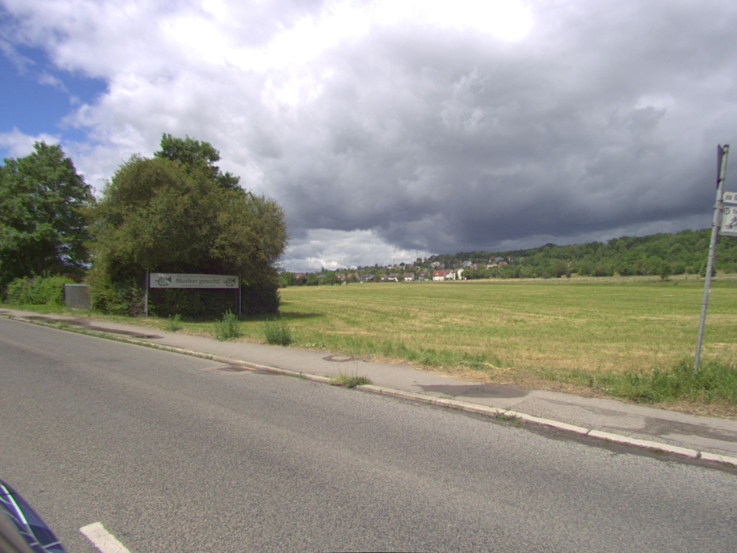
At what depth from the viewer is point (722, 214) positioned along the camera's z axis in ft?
20.6

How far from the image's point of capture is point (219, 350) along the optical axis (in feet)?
38.5

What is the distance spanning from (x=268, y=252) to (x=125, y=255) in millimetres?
7218

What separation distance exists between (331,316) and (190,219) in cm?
1139

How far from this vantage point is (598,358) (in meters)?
9.51

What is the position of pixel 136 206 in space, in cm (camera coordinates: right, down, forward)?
(-1156, -337, 2316)

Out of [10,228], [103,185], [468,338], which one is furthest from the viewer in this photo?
[10,228]

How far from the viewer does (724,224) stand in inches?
249

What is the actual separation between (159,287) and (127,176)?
208 inches

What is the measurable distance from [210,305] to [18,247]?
27004 mm

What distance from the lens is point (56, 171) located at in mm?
43463

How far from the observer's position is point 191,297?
24.4 m

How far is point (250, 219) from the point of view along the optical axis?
2568cm

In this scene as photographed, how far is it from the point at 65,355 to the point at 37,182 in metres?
38.8

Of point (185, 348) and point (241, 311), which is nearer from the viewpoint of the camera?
point (185, 348)

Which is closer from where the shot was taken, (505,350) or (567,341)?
(505,350)

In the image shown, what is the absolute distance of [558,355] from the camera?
9916 millimetres

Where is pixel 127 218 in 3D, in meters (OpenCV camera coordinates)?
(-10.93, -2.56, 21.12)

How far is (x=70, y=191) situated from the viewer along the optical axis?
42272 millimetres

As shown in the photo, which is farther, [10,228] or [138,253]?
[10,228]

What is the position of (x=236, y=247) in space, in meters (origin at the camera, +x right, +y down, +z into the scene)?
(-7.12, -1.51, 24.94)

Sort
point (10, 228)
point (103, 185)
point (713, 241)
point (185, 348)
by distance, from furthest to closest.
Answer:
point (10, 228) → point (103, 185) → point (185, 348) → point (713, 241)

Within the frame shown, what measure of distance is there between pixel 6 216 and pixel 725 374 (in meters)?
48.3
